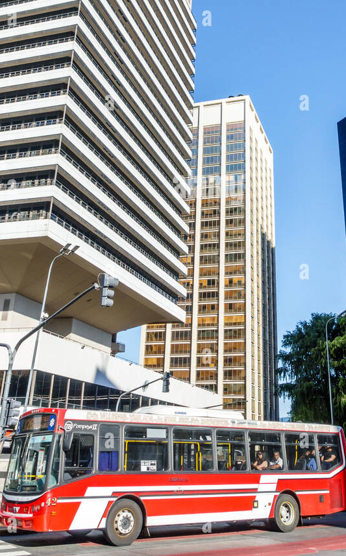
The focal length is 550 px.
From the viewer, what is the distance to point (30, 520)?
1327 centimetres

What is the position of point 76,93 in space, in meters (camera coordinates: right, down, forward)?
(-8.83, -16.78, 49.72)

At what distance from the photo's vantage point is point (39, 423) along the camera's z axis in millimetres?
14511

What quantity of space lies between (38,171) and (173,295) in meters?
31.2

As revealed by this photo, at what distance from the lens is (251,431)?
57.4 ft

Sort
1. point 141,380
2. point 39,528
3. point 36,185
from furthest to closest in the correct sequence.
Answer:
point 141,380 → point 36,185 → point 39,528

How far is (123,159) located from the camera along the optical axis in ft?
186

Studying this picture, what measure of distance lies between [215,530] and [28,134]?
37485mm

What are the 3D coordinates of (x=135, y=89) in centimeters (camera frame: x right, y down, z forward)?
(-420, -2123, 6101)

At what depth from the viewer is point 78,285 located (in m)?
51.8

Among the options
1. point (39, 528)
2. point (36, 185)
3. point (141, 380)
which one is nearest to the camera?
point (39, 528)

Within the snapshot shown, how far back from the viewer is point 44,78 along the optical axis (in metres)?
47.8

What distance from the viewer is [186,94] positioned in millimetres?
76241

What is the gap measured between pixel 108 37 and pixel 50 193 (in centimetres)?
1995

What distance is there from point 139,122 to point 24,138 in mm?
18209

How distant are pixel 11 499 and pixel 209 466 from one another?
5.35m

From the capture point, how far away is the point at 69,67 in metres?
47.8

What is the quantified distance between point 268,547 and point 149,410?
4668 millimetres

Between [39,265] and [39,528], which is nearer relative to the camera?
[39,528]

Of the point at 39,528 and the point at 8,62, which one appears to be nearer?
the point at 39,528

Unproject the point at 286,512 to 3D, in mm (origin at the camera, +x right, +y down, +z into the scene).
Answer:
(3532, 7169, 17819)

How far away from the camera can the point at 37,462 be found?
13.9 metres
